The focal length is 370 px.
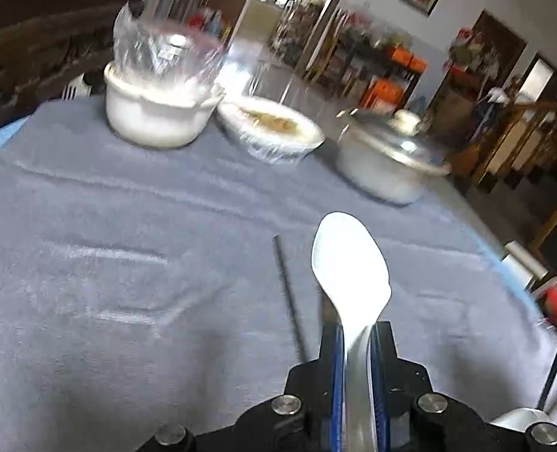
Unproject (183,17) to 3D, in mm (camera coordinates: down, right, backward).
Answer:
(-2001, -1008, -3129)

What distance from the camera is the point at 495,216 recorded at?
101.70 inches

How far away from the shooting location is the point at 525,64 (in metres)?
4.28

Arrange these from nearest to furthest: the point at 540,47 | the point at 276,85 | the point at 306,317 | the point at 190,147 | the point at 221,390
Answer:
the point at 221,390 → the point at 306,317 → the point at 190,147 → the point at 276,85 → the point at 540,47

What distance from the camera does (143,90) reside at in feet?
1.39

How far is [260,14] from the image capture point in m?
4.28

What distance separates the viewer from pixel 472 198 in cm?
285.7

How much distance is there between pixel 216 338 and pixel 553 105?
3.70m

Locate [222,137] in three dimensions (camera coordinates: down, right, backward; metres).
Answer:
(-0.143, -0.094, -0.591)

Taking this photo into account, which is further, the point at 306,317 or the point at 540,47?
the point at 540,47

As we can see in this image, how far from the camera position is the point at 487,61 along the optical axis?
432.0 cm

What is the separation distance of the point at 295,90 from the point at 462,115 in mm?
2305

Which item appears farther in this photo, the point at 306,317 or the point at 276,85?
the point at 276,85

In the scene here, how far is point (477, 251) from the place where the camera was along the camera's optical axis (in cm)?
60.5

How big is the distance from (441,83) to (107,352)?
209.73 inches

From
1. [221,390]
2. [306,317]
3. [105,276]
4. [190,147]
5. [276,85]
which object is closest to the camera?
[221,390]

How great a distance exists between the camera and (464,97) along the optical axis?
4.41 meters

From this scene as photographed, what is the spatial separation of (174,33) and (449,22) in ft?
16.36

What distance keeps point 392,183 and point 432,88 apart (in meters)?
4.80

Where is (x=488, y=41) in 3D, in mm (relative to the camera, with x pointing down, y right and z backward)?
(-2691, 2827, -4149)

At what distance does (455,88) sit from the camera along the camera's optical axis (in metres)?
4.49

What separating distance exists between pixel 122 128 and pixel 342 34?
4274 millimetres

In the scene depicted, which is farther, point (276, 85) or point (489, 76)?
point (489, 76)
